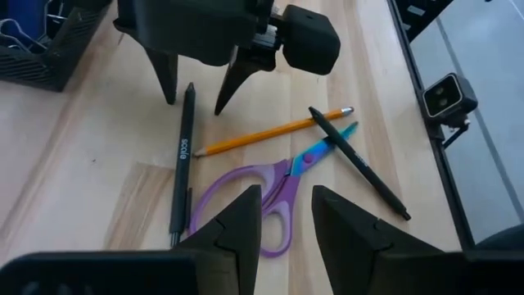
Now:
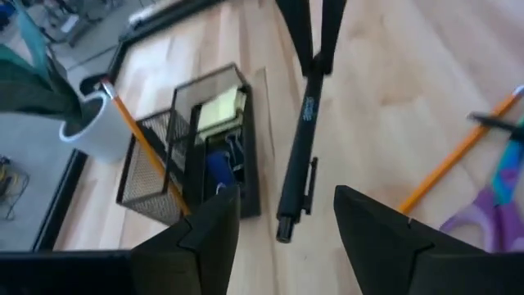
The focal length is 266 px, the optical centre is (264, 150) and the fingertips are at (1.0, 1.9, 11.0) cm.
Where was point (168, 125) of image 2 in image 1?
out of view
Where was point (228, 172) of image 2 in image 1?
[39, 17]
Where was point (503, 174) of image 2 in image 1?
[305, 157]
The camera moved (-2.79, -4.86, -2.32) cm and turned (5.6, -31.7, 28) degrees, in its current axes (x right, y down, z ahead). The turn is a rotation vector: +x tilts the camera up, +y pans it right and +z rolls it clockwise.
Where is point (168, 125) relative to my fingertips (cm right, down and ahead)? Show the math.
In image 1: out of view, so can't triangulate
Depth: about 29.7 cm
Right of the camera = (x - centre x) * depth / focal length = (168 - 264) * 29.7 / 266 = -10.7 cm
Down from the camera = (y - centre y) * depth / focal length = (125 - 150) * 29.7 / 266 = -2.8 cm
Offset = (right, down, depth) - fingertips = (-10.7, -2.8, 29.7) - (1.0, 1.9, 11.0) = (-11.7, -4.7, 18.7) cm
Between the fingers? no
